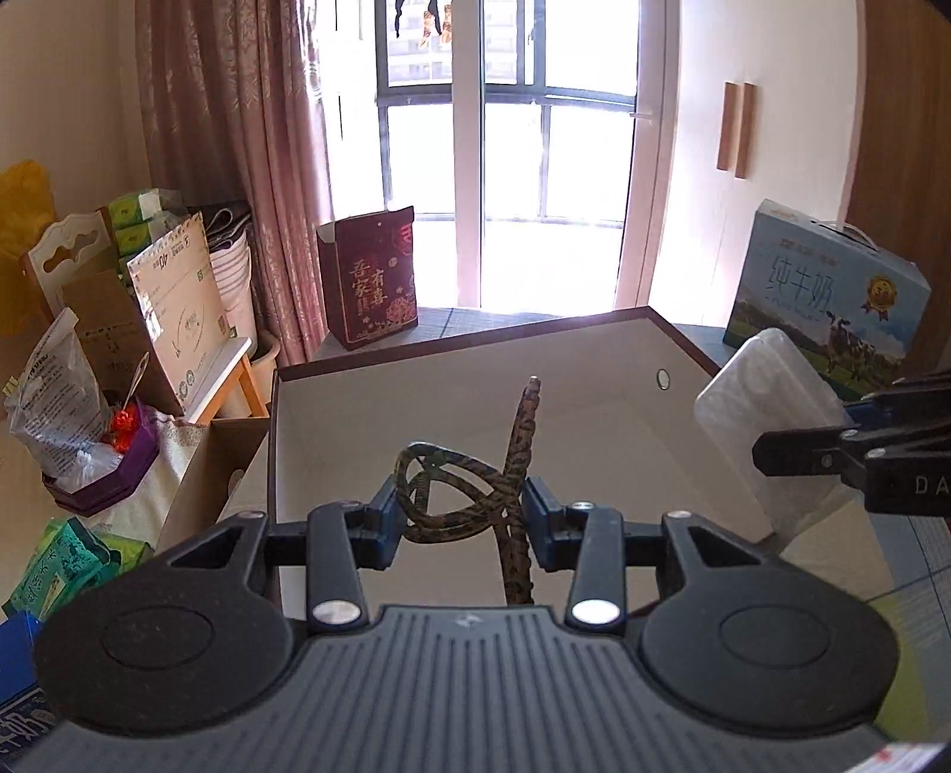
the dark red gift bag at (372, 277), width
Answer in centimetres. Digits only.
11.4
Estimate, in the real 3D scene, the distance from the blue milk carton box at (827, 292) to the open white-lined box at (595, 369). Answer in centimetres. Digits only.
35.7
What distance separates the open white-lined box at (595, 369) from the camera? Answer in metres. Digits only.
0.424
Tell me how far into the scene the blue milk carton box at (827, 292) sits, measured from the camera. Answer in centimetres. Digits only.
42.9
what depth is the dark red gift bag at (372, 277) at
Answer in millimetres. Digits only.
502
